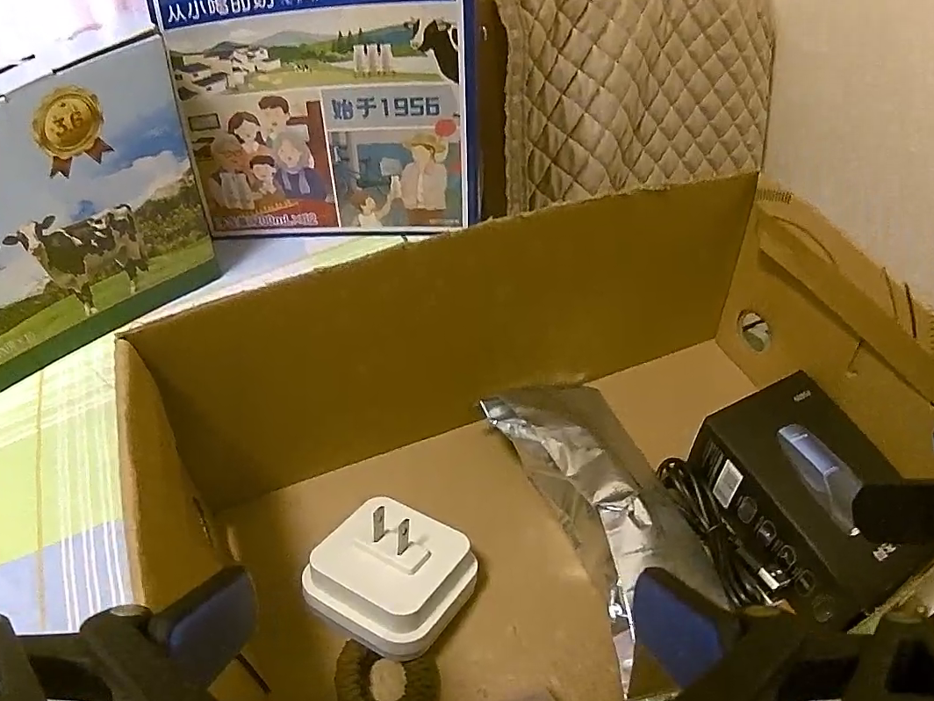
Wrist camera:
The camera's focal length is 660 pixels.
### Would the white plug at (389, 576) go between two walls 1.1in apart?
no

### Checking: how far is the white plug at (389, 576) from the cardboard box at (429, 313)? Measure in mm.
It comes to 117mm.

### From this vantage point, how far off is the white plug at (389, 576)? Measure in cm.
Maybe 26.3cm.

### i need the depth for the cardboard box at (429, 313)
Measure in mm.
It's roughly 293mm from the lens.

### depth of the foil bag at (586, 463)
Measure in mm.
Approximately 279mm.

